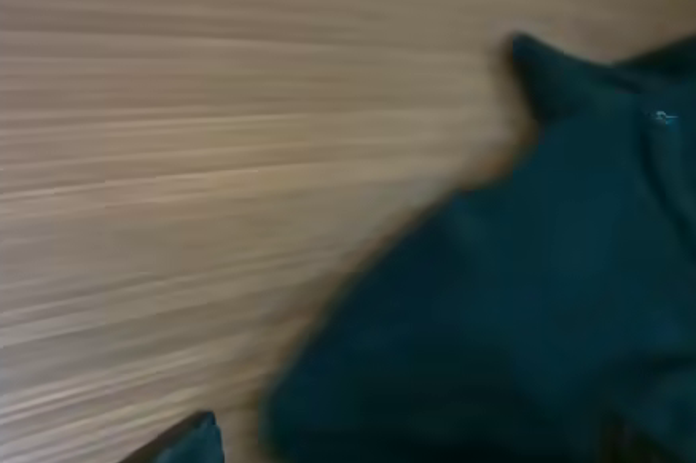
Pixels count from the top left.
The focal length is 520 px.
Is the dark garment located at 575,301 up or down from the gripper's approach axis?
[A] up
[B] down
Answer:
[B]
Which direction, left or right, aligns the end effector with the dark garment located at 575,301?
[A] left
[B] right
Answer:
[B]
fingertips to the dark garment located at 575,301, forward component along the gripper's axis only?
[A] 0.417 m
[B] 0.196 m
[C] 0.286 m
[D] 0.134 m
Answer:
[D]
